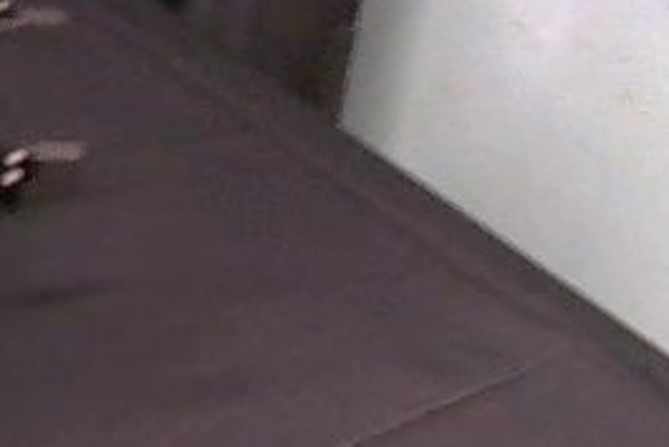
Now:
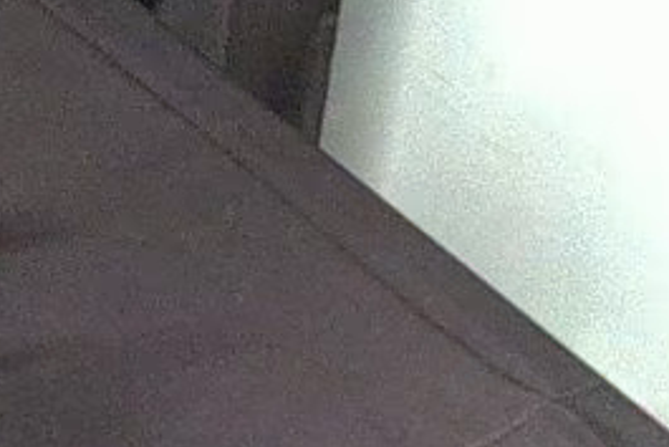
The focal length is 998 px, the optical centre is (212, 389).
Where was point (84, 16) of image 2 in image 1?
[118, 15]
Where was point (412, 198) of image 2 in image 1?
hidden
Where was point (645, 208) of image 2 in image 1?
[644, 205]
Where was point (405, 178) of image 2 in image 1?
hidden
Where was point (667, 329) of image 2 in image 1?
[666, 320]
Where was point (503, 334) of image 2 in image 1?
[529, 284]
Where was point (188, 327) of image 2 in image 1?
[235, 270]
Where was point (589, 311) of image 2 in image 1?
hidden
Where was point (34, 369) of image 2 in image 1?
[94, 300]
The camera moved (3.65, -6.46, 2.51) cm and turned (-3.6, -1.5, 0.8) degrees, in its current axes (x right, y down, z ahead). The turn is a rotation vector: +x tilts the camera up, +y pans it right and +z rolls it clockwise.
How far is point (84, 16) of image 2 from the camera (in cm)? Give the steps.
Match in image 1: (118, 15)
Lens distortion: small
With the camera's turn undone = (118, 15) rotated by (3.6, 1.5, -0.8) degrees = (136, -56)
Parallax in y = -56 − 16 = -72 px
Pixels from centre = -56 − 389 = -445 px
Depth = (focal length × move down − pixels from centre × move ahead) ÷ parallax = (998 × (-6.46) − (-445) × 2.51) ÷ (-72) = (-6447.08 − (-1116.95)) ÷ (-72) = -5330.13 ÷ (-72) = 74.0 cm
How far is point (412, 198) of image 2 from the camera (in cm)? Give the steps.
Match in image 1: hidden, so can't triangulate
Estimated depth ≈ 97.8 cm
